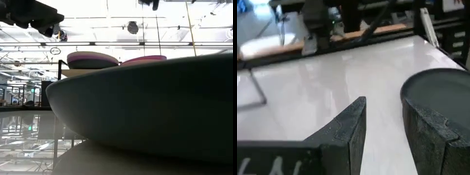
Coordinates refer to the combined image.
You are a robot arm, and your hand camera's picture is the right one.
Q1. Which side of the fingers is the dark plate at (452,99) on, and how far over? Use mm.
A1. Right by 168 mm

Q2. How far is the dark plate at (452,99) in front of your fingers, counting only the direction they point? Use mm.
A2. 251 mm

